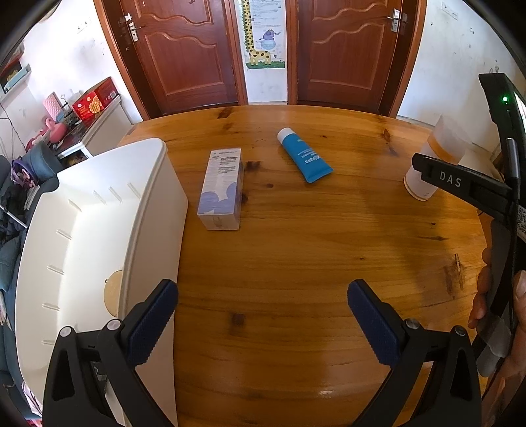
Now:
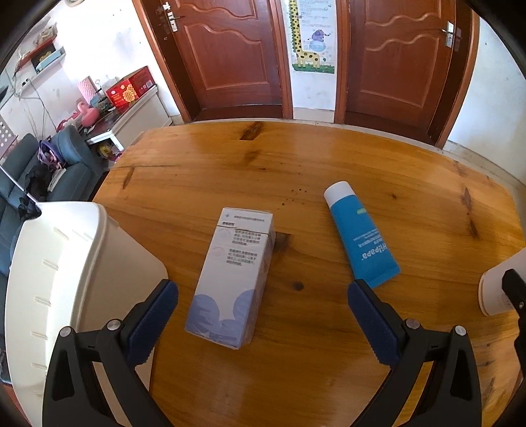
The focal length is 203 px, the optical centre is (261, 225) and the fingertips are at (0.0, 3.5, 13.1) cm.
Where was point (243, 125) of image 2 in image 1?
[217, 110]
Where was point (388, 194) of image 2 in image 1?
[320, 135]
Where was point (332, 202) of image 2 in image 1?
[282, 139]
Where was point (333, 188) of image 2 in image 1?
[281, 132]
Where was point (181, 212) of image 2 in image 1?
[183, 163]
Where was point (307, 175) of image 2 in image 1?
[266, 131]
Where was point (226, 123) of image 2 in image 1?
[203, 111]
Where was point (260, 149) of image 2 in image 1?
[232, 122]
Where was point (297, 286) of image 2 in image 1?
[269, 185]
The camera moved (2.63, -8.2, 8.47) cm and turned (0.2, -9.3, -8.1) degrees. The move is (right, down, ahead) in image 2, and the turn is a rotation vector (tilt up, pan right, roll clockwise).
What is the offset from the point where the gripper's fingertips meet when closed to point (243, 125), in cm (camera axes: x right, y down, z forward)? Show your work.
Match in image 1: (217, 110)
Lens distortion: too large to triangulate
Depth ≈ 23.4 cm
Right of the camera ≈ -2.2 cm
Down from the camera ≈ -12.6 cm
Offset = (right, down, depth) - fingertips = (-2.2, -12.6, 23.4) - (0.0, 3.5, 13.1) = (-2.2, -16.1, 10.3) cm
Between the fingers? no
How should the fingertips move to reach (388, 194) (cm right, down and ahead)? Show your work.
Match in image 1: (320, 135)
Lens distortion: too large to triangulate
Depth ≈ 15.7 cm
Right of the camera ≈ 11.6 cm
Down from the camera ≈ -2.8 cm
Offset = (right, down, depth) - fingertips = (11.6, -2.8, 15.7) - (0.0, 3.5, 13.1) = (11.6, -6.3, 2.6) cm
Between the fingers? no
